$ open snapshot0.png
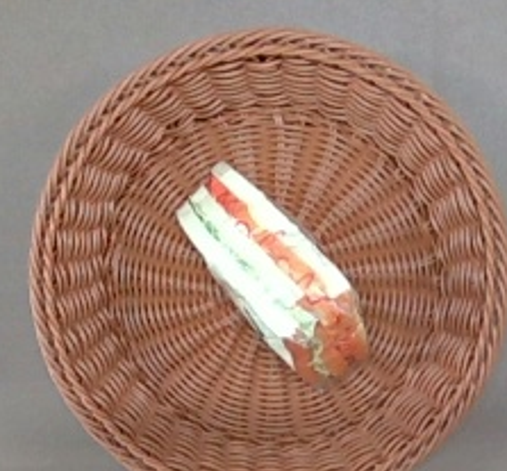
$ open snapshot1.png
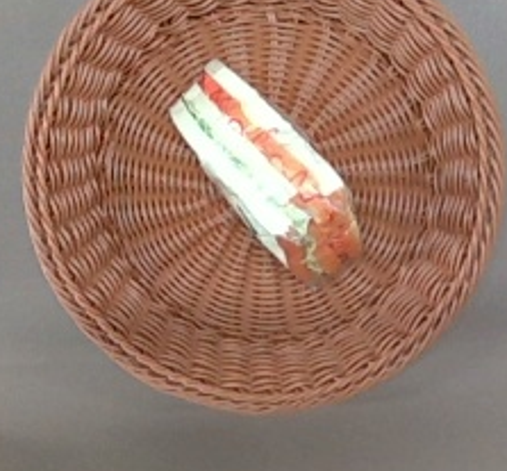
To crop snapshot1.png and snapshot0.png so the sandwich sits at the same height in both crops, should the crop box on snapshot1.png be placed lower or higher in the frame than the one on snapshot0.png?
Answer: higher
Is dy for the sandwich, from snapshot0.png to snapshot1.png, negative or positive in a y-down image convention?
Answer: negative
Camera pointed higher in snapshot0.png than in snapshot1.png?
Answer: yes
